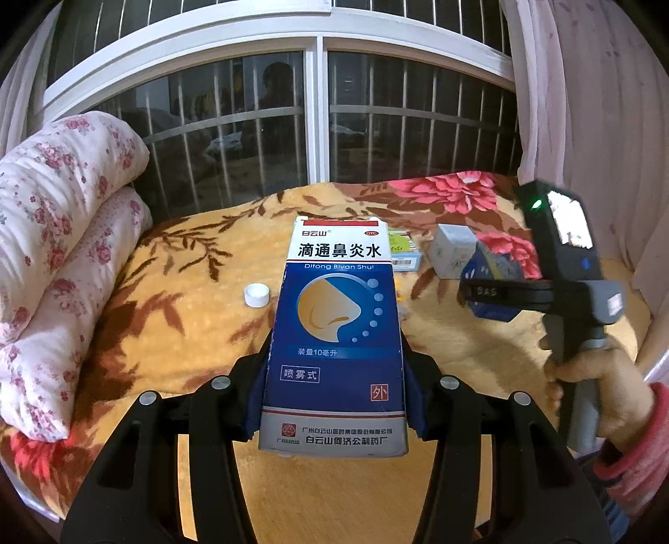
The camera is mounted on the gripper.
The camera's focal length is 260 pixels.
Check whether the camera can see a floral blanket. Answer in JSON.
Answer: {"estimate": true}
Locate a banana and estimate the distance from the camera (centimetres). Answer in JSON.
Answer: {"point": null, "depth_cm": null}
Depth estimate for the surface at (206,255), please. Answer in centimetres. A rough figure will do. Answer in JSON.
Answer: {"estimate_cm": 40}
